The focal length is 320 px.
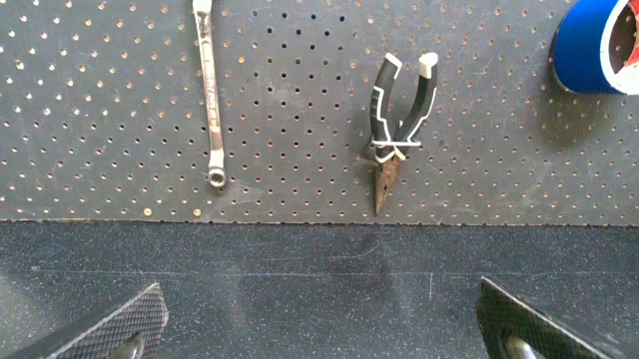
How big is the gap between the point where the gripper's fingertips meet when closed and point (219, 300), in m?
0.200

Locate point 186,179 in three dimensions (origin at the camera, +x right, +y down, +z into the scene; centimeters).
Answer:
(-13.0, -0.1, 33.3)

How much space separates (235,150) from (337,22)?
15.4 cm

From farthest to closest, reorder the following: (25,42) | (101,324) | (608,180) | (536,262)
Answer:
1. (608,180)
2. (536,262)
3. (25,42)
4. (101,324)

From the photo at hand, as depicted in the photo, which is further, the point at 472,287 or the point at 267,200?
the point at 267,200

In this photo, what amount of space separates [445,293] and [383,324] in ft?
0.228

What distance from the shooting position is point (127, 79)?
0.967ft

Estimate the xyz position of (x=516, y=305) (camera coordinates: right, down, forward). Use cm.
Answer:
(4.8, 2.9, 7.5)

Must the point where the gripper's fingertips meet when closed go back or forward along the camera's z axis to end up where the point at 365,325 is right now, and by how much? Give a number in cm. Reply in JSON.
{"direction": "forward", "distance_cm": 16.0}

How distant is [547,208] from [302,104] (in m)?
0.306

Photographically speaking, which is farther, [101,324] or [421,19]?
[421,19]

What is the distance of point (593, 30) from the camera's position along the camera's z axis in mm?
277

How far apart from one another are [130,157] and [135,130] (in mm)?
29

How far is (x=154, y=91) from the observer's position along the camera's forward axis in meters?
0.300

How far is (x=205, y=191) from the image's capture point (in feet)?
1.113

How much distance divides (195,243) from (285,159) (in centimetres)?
12.4

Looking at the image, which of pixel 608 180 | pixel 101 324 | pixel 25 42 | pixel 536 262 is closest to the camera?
pixel 101 324

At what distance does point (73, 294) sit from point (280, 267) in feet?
0.566

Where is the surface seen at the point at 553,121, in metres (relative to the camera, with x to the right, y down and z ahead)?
(0.250, -0.062, 0.333)

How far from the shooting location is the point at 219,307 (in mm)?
263

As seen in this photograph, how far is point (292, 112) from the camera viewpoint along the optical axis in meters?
0.315

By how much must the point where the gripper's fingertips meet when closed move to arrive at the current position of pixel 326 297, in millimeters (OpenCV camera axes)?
(12, 65, 181)

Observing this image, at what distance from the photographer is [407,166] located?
1.127 feet

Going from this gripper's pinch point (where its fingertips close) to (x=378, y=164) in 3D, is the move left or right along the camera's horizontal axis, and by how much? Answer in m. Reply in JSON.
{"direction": "right", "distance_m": 0.067}

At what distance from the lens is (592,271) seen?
319mm

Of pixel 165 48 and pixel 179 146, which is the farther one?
pixel 179 146

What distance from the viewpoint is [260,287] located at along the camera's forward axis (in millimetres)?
283
